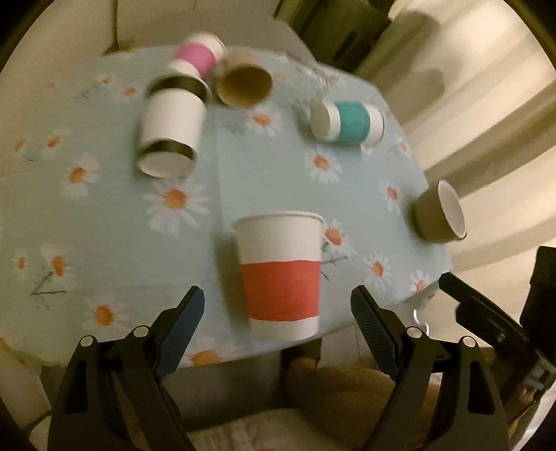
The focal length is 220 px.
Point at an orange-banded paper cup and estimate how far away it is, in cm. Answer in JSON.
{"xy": [280, 245], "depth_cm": 14.2}
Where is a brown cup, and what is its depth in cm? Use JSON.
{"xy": [439, 213], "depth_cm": 25.0}
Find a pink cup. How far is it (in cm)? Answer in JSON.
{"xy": [190, 58], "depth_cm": 18.2}
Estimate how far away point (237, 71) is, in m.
0.21
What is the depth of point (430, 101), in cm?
63.7
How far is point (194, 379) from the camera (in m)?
0.46
